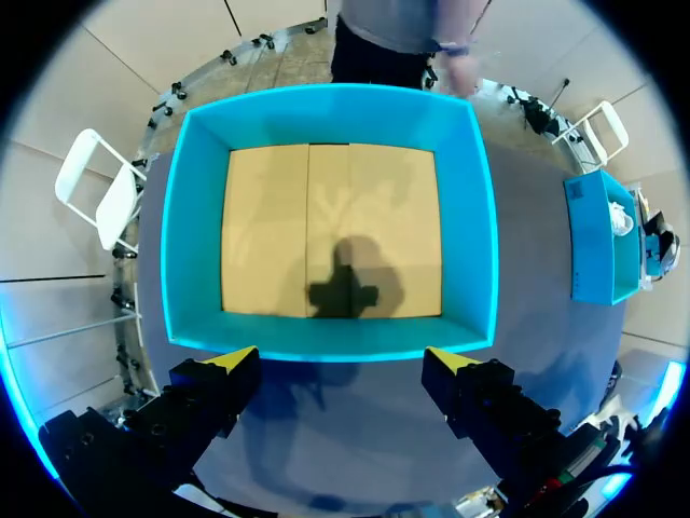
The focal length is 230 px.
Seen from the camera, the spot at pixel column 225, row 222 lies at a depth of 33.6cm.
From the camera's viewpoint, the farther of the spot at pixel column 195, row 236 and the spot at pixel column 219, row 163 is the spot at pixel column 219, row 163.
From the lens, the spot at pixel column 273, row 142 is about 32.8cm away.
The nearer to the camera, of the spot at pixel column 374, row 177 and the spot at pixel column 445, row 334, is the spot at pixel column 445, row 334.
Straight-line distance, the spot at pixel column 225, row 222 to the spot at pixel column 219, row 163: 10.1cm.
